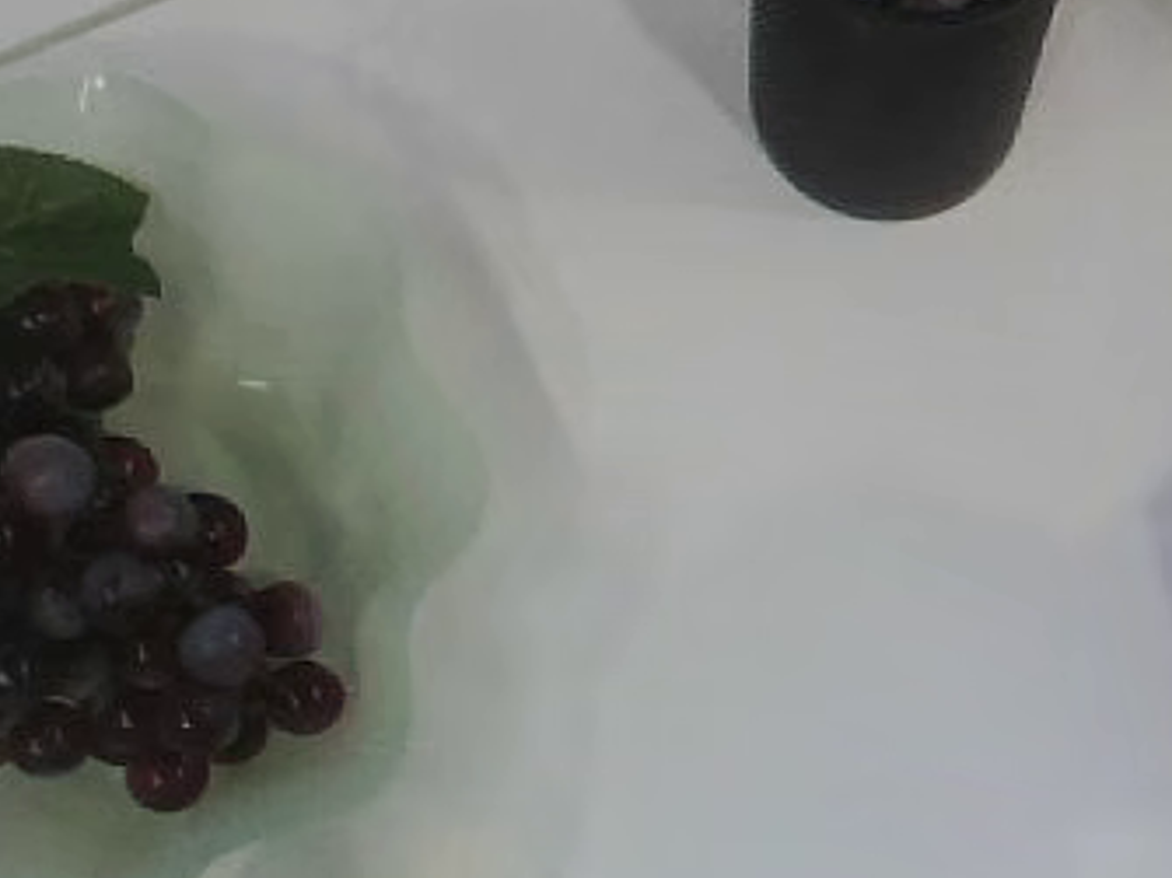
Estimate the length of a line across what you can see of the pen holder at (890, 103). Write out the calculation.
Actual span ≈ 7.8 cm
Edge pixels: (750, 40), (1040, 40)
Span in the image = 1040 - 750 = 290 px
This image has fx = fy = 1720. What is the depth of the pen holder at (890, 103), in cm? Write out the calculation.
Distance from the camera = focal length · actual span / span in the image = 1720 · 7.8 / 290 = 46.3 cm
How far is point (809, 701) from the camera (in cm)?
46.9
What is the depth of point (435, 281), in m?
0.491
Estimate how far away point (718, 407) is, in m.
0.487
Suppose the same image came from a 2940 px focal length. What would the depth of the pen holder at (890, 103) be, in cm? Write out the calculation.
Distance from the camera = focal length · actual span / span in the image = 2940 · 7.8 / 290 = 79.1 cm
